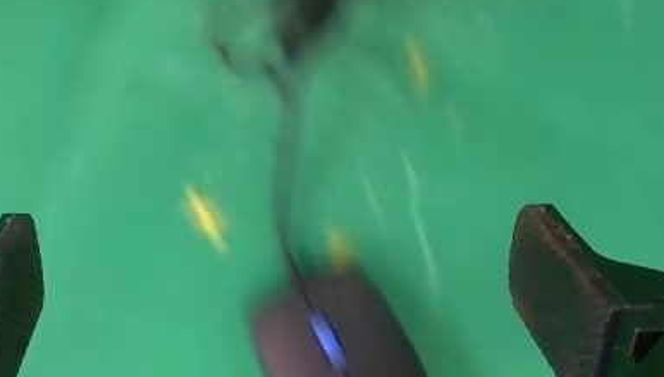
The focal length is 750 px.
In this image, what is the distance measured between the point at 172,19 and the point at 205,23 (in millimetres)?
12

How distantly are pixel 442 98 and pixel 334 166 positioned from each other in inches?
1.95

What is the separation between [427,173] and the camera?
1.014 feet

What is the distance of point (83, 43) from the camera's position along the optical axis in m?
0.25

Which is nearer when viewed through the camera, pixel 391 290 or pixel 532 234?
pixel 532 234

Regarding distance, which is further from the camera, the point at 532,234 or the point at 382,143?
the point at 382,143

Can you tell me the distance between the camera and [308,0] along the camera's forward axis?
0.882ft

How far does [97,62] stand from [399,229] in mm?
139

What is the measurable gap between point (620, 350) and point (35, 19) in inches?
7.95

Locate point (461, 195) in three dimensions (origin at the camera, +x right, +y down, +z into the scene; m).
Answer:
(0.052, 0.003, 0.319)

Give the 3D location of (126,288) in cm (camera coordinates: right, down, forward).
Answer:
(-8.0, 3.9, 28.2)

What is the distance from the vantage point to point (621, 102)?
32.9 cm

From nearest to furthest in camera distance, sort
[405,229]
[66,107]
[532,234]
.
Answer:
[532,234] → [66,107] → [405,229]

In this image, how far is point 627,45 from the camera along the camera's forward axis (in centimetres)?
32.0

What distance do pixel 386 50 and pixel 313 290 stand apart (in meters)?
0.10

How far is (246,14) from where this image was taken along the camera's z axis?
26.3cm

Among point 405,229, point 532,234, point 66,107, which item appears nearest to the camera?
point 532,234

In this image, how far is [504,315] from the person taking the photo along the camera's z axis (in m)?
0.35

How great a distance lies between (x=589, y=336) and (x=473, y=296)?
21.7 centimetres

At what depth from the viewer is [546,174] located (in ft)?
1.08

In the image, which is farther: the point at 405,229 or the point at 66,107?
the point at 405,229

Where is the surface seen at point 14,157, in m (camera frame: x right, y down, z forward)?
(-0.111, -0.011, 0.251)

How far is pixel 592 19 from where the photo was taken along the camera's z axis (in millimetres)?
311
